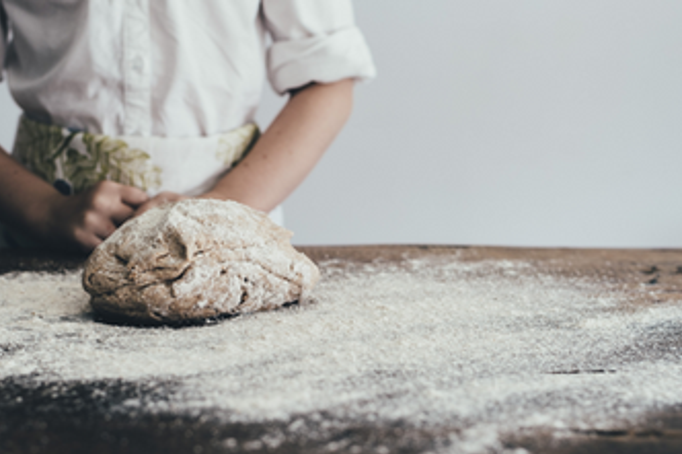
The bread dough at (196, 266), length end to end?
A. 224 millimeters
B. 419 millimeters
A. 224 millimeters
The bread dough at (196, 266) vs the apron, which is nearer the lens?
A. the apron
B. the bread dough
B. the bread dough
